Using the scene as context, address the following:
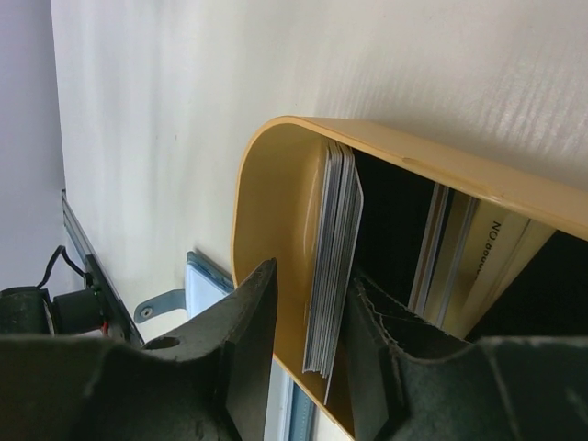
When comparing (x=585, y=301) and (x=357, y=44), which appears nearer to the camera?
(x=585, y=301)

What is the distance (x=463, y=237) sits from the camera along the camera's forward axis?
12.0cm

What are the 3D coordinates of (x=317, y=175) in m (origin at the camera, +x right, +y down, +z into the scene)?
(0.011, -0.020, 0.179)

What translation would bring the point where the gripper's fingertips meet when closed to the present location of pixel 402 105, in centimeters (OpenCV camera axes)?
(3.7, -6.2, 0.3)

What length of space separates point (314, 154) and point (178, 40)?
187mm

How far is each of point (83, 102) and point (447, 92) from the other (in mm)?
556

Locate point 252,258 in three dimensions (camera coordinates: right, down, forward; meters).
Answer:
(-0.019, 0.018, 0.189)

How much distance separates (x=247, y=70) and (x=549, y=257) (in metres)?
0.19

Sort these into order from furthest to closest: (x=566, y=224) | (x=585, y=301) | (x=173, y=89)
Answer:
(x=173, y=89) > (x=585, y=301) > (x=566, y=224)

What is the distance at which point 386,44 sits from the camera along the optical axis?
0.508 ft

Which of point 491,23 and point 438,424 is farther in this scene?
point 491,23

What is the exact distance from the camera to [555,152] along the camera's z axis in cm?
11.3

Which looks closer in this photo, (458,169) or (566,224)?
(566,224)

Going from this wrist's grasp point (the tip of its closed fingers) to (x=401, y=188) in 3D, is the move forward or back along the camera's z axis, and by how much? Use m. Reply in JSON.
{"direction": "back", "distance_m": 0.018}

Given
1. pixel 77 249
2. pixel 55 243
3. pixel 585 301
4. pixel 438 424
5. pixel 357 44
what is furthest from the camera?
pixel 55 243

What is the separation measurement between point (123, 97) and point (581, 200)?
423 mm

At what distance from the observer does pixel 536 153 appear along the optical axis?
0.384 ft

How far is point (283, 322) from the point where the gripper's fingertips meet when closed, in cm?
3.6

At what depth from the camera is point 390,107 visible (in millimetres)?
157

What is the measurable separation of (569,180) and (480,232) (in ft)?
0.10

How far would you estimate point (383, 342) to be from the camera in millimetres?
73

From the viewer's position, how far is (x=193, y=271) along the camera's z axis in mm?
307

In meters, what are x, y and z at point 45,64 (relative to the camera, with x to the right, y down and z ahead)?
(-0.412, -0.259, 0.675)

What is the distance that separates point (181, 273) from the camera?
0.36 m

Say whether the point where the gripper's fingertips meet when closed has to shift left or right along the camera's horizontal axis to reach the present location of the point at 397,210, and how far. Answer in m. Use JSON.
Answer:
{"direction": "right", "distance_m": 0.030}

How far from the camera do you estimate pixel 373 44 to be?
0.16 metres

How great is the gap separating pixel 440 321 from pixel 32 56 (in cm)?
77.3
